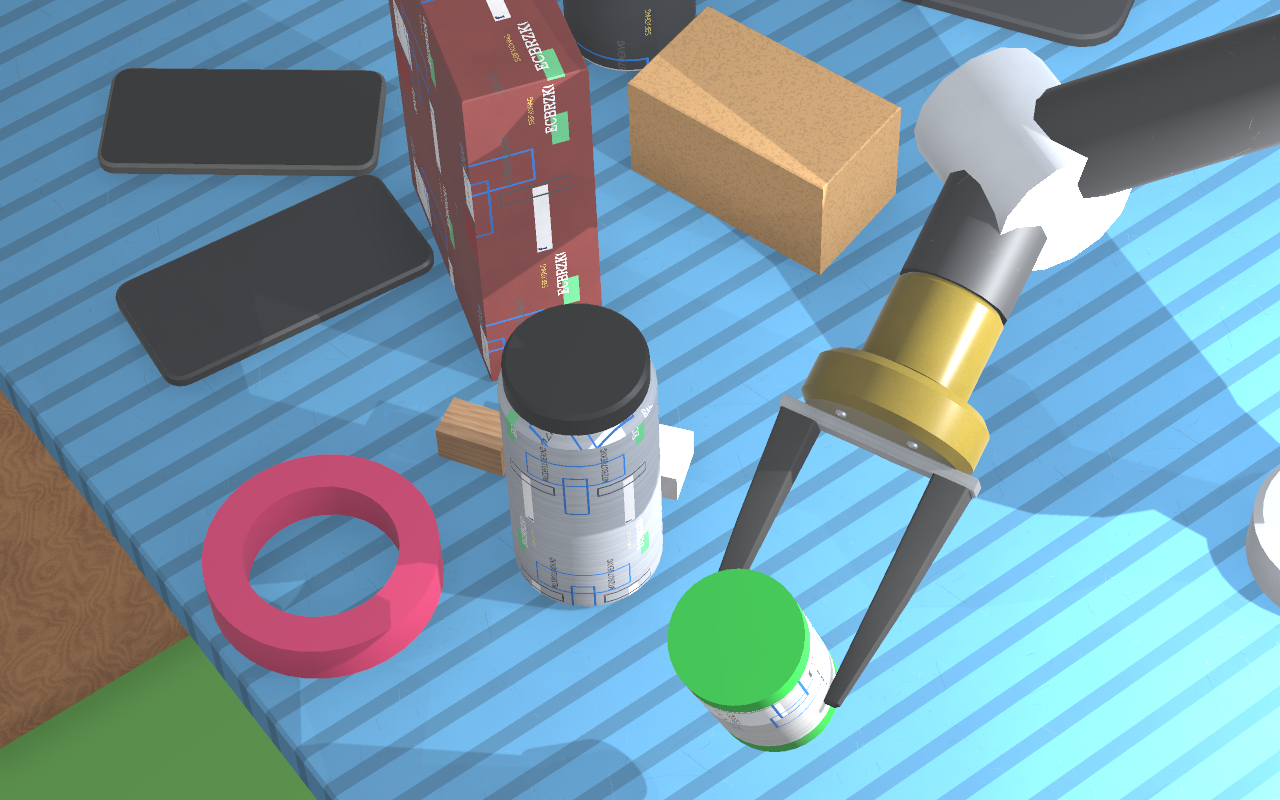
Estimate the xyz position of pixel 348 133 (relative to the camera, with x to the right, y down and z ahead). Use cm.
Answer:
(-15.9, -14.5, 161.5)

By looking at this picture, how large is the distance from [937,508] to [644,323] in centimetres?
32.0

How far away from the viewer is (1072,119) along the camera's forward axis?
1.262 meters

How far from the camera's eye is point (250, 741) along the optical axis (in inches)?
97.39

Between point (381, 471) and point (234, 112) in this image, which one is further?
point (234, 112)

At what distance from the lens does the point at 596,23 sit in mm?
1620

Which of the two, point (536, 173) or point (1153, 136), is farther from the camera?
point (536, 173)

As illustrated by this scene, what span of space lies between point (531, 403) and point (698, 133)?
27.3 cm

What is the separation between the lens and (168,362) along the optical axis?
4.994ft

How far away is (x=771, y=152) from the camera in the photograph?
4.975 ft

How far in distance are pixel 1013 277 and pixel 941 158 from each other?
2.56 inches

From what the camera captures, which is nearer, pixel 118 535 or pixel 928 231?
pixel 928 231

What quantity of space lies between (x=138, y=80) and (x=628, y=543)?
441 millimetres

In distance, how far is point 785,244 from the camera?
5.108 ft

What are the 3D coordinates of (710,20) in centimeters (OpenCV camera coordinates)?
(3.7, -20.2, 157.4)

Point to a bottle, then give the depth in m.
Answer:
[752,659], 1.184 m

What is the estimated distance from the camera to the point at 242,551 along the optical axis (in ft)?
4.694

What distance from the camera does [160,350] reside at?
1.527m
